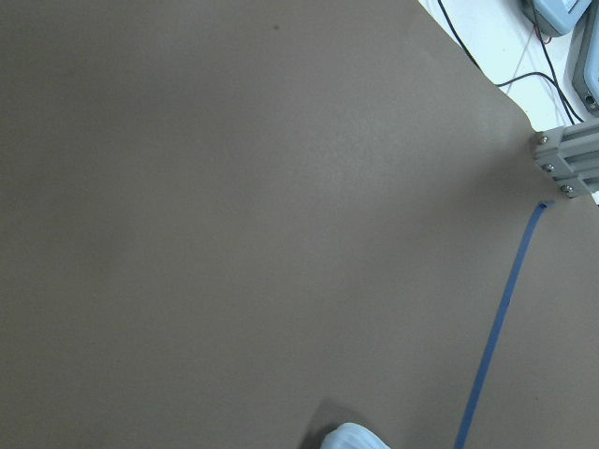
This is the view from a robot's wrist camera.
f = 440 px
If I'm looking through this camera, how far away is pixel x=223, y=119? Round it.
=> It's 10 inches away.
Distance from camera: which is greater, pixel x=57, y=138 or pixel x=536, y=250?
=> My answer is pixel x=536, y=250.
What's the camera depth reading for pixel x=218, y=36? Round it.
=> 11 inches from the camera.
Taking depth into account, what's the distance between pixel x=218, y=36 and pixel x=57, y=138? Round it.
=> Straight line: 4 inches.
From this vantage point, how far off is pixel x=571, y=281? Round it.
=> It's about 16 inches away.
Find the real distance, not the image one, between pixel x=571, y=281 and pixel x=223, y=119. Round it.
=> It's about 14 inches.
Camera distance of pixel x=138, y=405? Round it.
=> Estimated at 9 inches.
How far apart, point to point, are pixel x=536, y=250 and pixel x=190, y=228? Round it.
=> approx 12 inches
